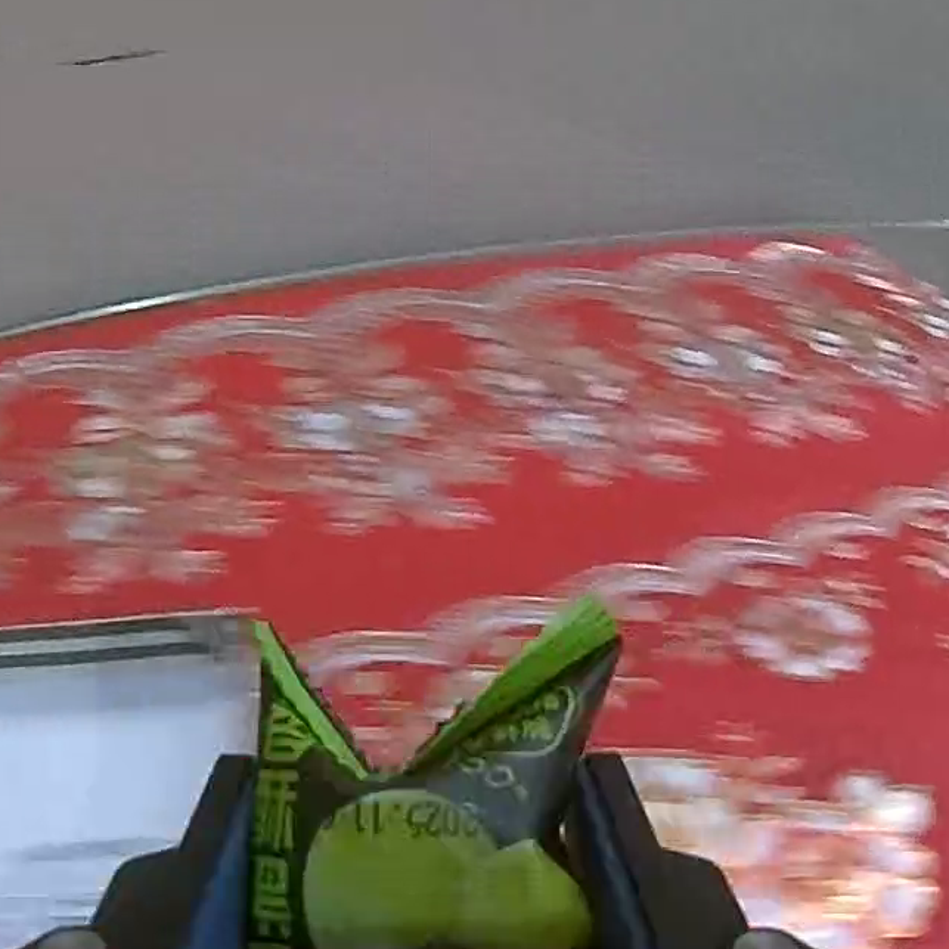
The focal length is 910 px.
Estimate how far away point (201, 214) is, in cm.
52.4
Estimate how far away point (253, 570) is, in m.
0.33
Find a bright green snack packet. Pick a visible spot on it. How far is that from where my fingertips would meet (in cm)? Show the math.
Where the fingertips would meet: pixel (411, 781), depth ≈ 13.1 cm
Bright green snack packet: pixel (413, 905), depth ≈ 9.3 cm
Forward = object depth - fingertip depth = 9.3 - 13.1 = -3.8 cm
Right of the fingertips ≈ 0.0 cm
Down from the fingertips ≈ 0.4 cm
Distance = √(forward² + right² + down²) = √((-3.8)² + 0.0² + 0.4²) = 3.8 cm
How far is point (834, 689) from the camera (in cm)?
27.9
